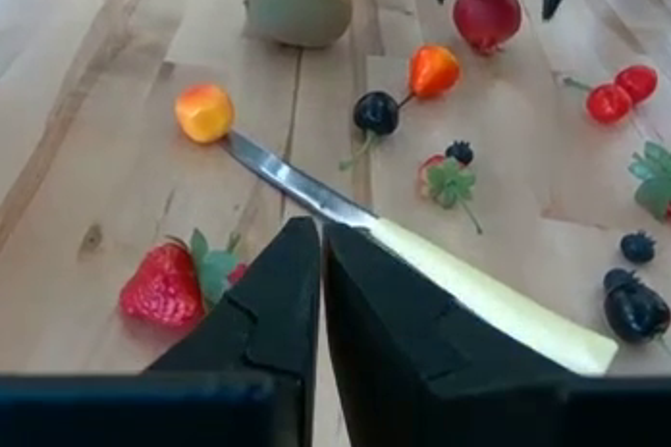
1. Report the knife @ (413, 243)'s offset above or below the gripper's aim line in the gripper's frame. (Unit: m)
0.087 m down
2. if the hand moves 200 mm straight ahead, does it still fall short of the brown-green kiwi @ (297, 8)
Yes
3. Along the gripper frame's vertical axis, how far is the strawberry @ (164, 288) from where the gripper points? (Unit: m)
0.079 m down
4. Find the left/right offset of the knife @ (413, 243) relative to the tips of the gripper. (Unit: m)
0.057 m right
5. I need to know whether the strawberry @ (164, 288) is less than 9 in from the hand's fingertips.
Yes
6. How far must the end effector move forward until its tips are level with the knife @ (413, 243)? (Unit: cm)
Approx. 15.3 cm
